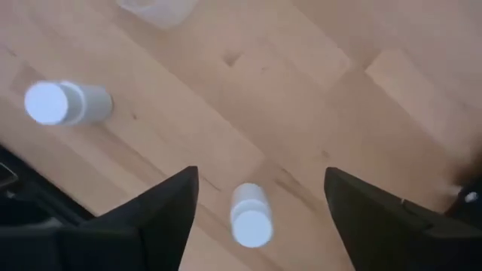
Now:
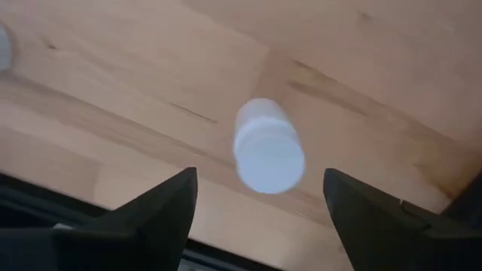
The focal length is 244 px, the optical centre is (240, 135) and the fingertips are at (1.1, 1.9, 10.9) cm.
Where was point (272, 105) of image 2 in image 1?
[259, 190]
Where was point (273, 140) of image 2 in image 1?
[258, 215]
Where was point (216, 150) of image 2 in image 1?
[218, 214]
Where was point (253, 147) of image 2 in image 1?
[243, 219]
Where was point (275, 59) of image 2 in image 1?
[268, 162]
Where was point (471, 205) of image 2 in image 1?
out of view
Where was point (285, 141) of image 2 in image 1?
[262, 217]
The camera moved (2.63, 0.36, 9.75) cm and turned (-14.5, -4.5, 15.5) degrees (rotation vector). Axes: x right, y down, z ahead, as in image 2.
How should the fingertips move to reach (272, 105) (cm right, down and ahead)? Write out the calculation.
Same point in image 1: (259, 190)
Lens distortion: small, but there's too little parallax to triangulate reliably
Depth ≈ 16.5 cm
Right of the camera = (x - centre x) × depth / focal length = (272 - 240) × 16.5 / 244 = 2.2 cm
Down from the camera = (y - centre y) × depth / focal length = (105 - 135) × 16.5 / 244 = -2.0 cm
Offset = (right, down, depth) - fingertips = (2.2, -2.0, 16.5) - (1.1, 1.9, 10.9) = (1.1, -3.9, 5.6) cm
Between the fingers? no
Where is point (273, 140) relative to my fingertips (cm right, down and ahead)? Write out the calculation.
Same point in image 1: (258, 215)
Lens distortion: small
Corrected for the turn = (258, 215) rotated by (14.5, 4.5, -15.5) degrees = (288, 142)
Parallax in x = 288 - 273 = 15 px
Pixels from centre = 288 - 240 = 48 px
Depth = (focal length × move right - pixels from centre × move ahead) / parallax = (244 × 2.63 - 48 × 9.75) / 15 = (641.72 - 468) / 15 = 173.72 / 15 = 11.6 cm
Right of the camera = (x - centre x) × depth / focal length = (273 - 240) × 11.6 / 244 = 1.6 cm
Down from the camera = (y - centre y) × depth / focal length = (140 - 135) × 11.6 / 244 = 0.2 cm
Offset = (right, down, depth) - fingertips = (1.6, 0.2, 11.6) - (1.1, 1.9, 10.9) = (0.5, -1.7, 0.7) cm
Between the fingers? maybe
